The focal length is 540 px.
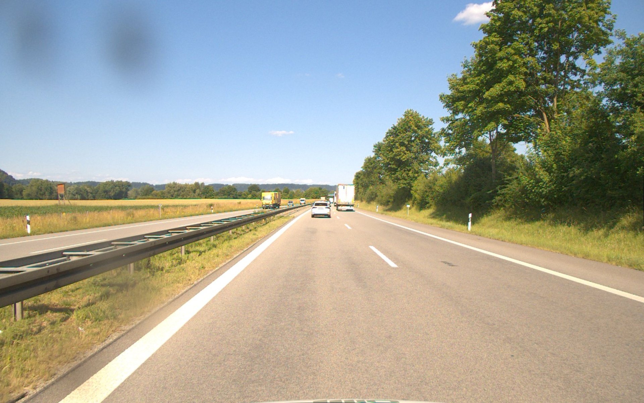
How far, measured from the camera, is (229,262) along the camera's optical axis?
13.1 meters

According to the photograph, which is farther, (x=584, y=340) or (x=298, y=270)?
(x=298, y=270)

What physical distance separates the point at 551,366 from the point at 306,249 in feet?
40.6

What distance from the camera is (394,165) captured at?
73.4m

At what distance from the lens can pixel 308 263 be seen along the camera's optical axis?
43.6ft

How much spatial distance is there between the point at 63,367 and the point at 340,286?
551 cm

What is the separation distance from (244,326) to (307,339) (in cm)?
102

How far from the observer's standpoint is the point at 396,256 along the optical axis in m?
15.1

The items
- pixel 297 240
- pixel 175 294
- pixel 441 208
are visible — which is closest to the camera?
pixel 175 294

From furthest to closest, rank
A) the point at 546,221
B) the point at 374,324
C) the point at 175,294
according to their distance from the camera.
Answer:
1. the point at 546,221
2. the point at 175,294
3. the point at 374,324

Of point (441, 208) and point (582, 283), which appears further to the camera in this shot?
point (441, 208)

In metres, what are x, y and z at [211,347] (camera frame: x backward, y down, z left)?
(-5.65, 1.48, 1.21)

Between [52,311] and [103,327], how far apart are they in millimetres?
1129

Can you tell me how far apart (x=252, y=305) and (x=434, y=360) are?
3448mm

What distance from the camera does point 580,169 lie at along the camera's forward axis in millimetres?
24107

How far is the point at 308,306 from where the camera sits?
7.87 metres

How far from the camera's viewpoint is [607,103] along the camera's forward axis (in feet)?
76.7

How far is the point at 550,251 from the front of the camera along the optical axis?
17966 mm

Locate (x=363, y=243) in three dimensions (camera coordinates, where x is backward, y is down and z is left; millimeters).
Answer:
(-19336, 1551, -1287)

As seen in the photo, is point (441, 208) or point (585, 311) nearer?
point (585, 311)

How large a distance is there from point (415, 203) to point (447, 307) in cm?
6121

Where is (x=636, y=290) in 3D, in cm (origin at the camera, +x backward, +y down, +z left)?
(-986, 160, -562)

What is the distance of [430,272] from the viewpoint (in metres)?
11.9
